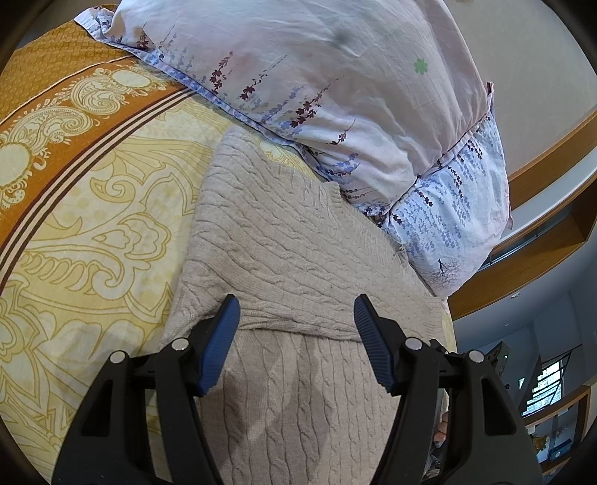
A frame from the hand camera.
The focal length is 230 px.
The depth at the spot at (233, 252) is 12.9 cm.
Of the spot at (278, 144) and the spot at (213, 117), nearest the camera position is the spot at (213, 117).
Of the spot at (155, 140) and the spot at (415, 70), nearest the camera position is the spot at (155, 140).
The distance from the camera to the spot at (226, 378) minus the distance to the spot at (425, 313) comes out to -25.6 cm.
